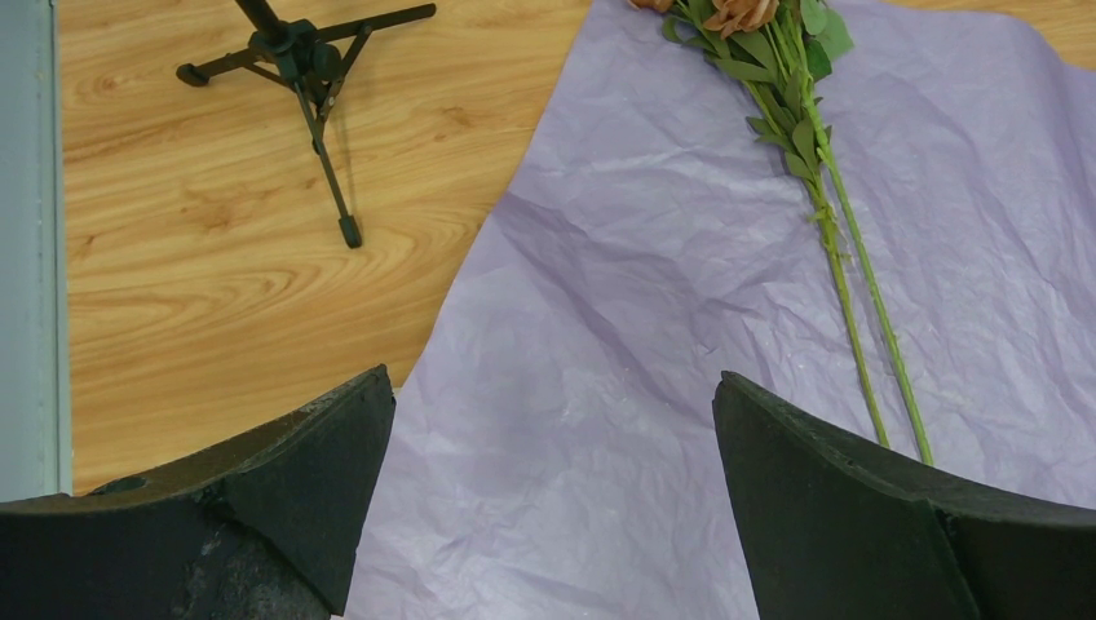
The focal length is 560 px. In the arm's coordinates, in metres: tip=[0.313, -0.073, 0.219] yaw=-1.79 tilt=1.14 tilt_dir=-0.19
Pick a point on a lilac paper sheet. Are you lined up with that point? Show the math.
Lilac paper sheet: at (641, 284)
Going straight down, the gripper lands at: (569, 420)
Offset right in the picture ≈ 0.044 m
Offset up in the picture ≈ 0.088 m
Picture right, in the arm's axes = (cos(yaw), sin(yaw)) = (cos(-1.79), sin(-1.79)) = (-0.217, -0.976)
Picture up, in the arm's axes = (-sin(yaw), cos(yaw)) = (0.976, -0.217)
Move = offset right × picture right + offset up × picture up = 0.044 × (-0.217, -0.976) + 0.088 × (0.976, -0.217) = (0.076, -0.062) m
Goal = tip + move = (0.313, -0.073) + (0.076, -0.062) = (0.389, -0.135) m
Distance to move = √(0.076² + (-0.062)²) = 0.098 m
Lined up (within 0.02 m)? 0.098 ≥ 0.02, so no
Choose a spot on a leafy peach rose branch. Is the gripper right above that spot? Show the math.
Leafy peach rose branch: at (774, 41)
Going straight down, the gripper lands at: (569, 420)
Offset right in the picture ≈ 0.133 m
Offset up in the picture ≈ 0.246 m
Picture right, in the arm's axes = (cos(yaw), sin(yaw)) = (cos(-1.79), sin(-1.79)) = (-0.217, -0.976)
Picture up, in the arm's axes = (-sin(yaw), cos(yaw)) = (0.976, -0.217)
Move = offset right × picture right + offset up × picture up = 0.133 × (-0.217, -0.976) + 0.246 × (0.976, -0.217) = (0.211, -0.183) m
Goal = tip + move = (0.313, -0.073) + (0.211, -0.183) = (0.524, -0.256) m
Distance to move = √(0.211² + (-0.183)²) = 0.279 m
Lined up (within 0.02 m)? 0.279 ≥ 0.02, so no
